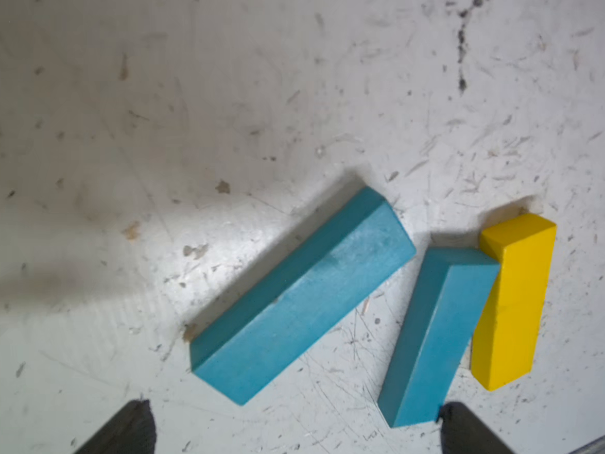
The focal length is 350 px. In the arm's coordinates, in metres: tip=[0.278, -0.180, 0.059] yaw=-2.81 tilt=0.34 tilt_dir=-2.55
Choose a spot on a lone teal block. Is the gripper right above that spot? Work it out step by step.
Lone teal block: at (301, 296)
Where the gripper would land: (264, 332)
Offset right in the image ≈ 0.014 m
Offset up in the image ≈ 0.012 m
Image right, in the arm's axes = (cos(yaw), sin(yaw)) = (cos(-2.81), sin(-2.81)) = (-0.946, -0.326)
Image up, in the arm's axes = (-sin(yaw), cos(yaw)) = (0.326, -0.946)
Move = offset right · image right + offset up · image up = 0.014 · (-0.946, -0.326) + 0.012 · (0.326, -0.946) = (-0.009, -0.016) m
Goal = tip + move = (0.278, -0.180) + (-0.009, -0.016) = (0.269, -0.196) m
Distance to move = √((-0.009)² + (-0.016)²) = 0.018 m
Lined up (within 0.02 m)? 0.018 < 0.02, so yes
